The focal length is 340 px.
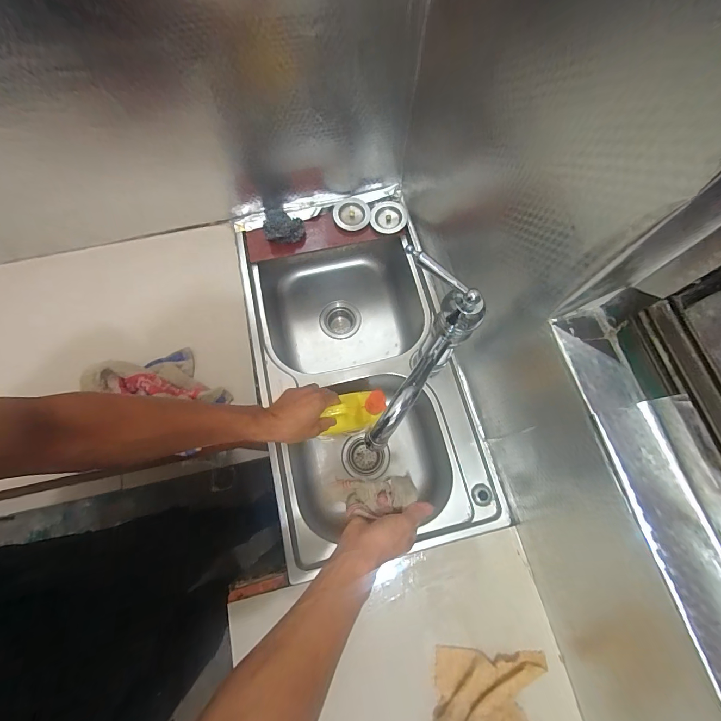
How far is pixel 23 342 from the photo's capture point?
739mm

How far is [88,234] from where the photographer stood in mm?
762

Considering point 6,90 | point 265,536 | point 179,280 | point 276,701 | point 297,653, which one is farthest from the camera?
point 265,536

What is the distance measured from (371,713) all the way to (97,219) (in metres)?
1.041

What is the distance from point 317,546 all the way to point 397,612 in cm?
17.0

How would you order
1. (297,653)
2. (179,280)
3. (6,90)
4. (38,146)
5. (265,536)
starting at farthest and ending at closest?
(265,536) > (179,280) > (38,146) > (6,90) > (297,653)

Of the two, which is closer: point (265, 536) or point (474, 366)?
point (474, 366)

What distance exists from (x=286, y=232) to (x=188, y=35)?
1.127 feet

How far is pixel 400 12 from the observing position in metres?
0.541

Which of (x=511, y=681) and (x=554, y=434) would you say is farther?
(x=554, y=434)

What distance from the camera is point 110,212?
722mm

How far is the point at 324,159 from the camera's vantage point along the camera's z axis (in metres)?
0.729

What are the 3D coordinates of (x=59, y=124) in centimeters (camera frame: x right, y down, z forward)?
(-48.6, -38.2, 54.7)

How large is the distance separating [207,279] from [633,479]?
0.849 m

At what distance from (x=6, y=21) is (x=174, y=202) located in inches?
12.90

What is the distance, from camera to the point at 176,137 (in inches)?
24.32

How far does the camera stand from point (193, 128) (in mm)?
606

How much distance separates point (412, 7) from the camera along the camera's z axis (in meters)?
0.534

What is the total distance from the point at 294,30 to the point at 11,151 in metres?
0.508

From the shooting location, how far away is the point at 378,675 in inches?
20.89

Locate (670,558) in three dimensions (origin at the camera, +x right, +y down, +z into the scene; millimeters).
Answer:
(287, 183, 314)

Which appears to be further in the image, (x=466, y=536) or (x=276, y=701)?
(x=466, y=536)

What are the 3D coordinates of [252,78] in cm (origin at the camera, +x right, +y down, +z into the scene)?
(-17.5, -45.6, 54.6)
